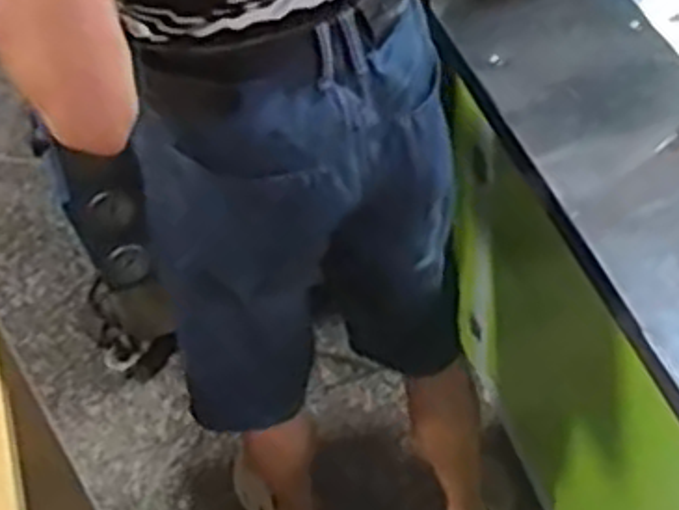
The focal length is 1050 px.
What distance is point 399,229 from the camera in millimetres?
1158

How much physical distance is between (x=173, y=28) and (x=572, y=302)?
1020 mm

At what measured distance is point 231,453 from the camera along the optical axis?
1.767 m

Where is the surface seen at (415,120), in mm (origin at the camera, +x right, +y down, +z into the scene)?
(74, -129, 1008)

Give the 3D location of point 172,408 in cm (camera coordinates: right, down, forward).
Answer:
(-28.7, 26.7, 184.1)

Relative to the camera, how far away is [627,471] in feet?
5.160

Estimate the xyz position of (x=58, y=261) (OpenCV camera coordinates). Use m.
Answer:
(-0.555, 0.014, 2.139)

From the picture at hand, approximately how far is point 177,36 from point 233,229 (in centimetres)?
22.6

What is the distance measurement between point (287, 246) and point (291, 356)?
247 millimetres

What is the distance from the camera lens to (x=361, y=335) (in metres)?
1.397

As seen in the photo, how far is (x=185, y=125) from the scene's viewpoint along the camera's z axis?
37.04 inches

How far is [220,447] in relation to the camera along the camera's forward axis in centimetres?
177.0

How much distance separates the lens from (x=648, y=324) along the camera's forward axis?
3.311ft

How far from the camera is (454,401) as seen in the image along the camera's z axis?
135.4 centimetres

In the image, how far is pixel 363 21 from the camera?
3.064 feet

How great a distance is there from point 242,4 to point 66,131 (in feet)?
0.583

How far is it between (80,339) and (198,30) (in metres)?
1.253
